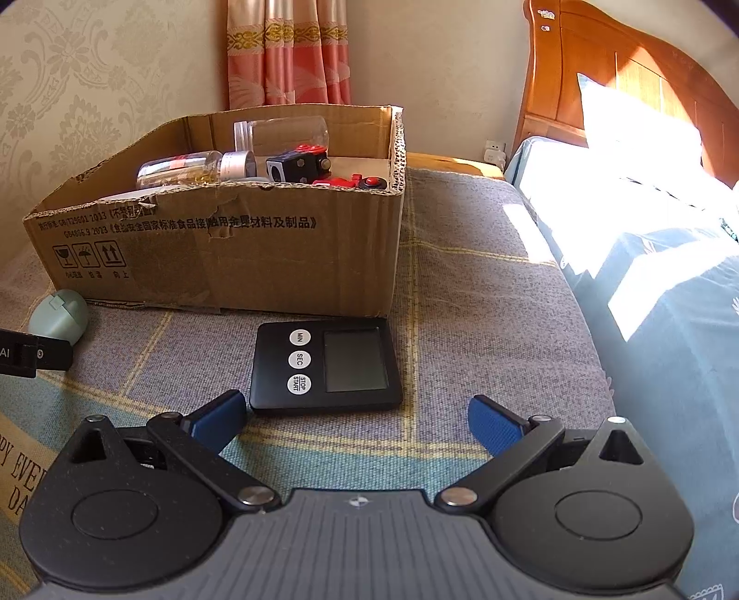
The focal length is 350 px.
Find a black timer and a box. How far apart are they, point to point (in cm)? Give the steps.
Black timer: pixel (337, 365), depth: about 16.0 cm
Box: pixel (257, 246), depth: about 15.4 cm
Gap in the image plane: about 6.7 cm
Depth gap = 16.0 - 15.4 = 0.6 cm
Distance = sqrt(gap in the image plane^2 + depth gap^2) = sqrt(6.7^2 + 0.6^2) = 6.7 cm
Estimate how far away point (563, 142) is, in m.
0.975
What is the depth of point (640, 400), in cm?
41.1
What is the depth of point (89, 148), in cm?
34.4
